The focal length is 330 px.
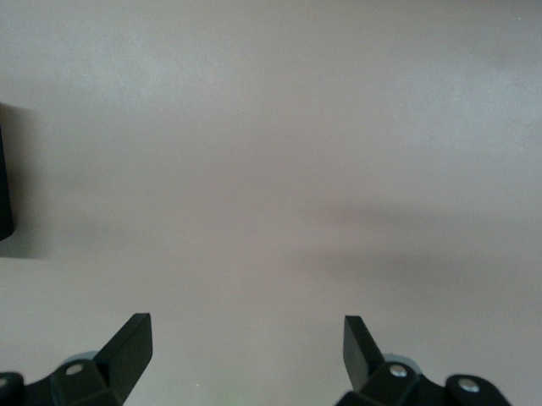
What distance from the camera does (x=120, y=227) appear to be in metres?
0.55

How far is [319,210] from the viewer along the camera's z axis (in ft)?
1.79

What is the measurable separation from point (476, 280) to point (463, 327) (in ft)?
0.31

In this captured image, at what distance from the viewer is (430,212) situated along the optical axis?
547mm

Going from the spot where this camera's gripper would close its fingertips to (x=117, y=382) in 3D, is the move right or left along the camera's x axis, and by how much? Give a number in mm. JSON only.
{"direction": "left", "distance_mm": 47}

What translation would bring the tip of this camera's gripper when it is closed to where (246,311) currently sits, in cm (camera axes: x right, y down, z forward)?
(-3.6, 13.4, 42.5)

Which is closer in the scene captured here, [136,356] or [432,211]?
[136,356]

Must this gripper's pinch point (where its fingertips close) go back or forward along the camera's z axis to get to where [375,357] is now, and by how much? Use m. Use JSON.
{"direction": "back", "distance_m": 0.049}

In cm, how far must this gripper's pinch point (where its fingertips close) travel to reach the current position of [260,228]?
39.0

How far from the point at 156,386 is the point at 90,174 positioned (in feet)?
1.37

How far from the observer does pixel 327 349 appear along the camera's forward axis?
1.991ft

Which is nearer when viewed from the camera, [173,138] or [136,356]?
[136,356]

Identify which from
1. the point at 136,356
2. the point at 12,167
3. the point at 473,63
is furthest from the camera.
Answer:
the point at 12,167

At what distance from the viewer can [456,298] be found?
1.914ft

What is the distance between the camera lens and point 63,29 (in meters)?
0.48

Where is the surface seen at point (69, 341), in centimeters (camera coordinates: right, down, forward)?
(-37.7, 25.5, 60.2)

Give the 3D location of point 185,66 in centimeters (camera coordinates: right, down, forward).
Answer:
(-13.4, -20.9, 49.4)

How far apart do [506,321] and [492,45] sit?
1.567 ft

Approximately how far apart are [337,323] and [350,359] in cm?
49.2

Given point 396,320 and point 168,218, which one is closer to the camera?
point 168,218

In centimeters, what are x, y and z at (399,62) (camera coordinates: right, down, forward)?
(19.1, -21.6, 49.3)

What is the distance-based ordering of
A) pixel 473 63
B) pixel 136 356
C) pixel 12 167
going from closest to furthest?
pixel 136 356 → pixel 473 63 → pixel 12 167

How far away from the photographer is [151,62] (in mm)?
493

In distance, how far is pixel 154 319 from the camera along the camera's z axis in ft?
1.94

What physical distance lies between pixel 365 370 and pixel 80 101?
55.7cm

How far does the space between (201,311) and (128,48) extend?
44.8cm

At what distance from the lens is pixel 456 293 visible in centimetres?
58.2
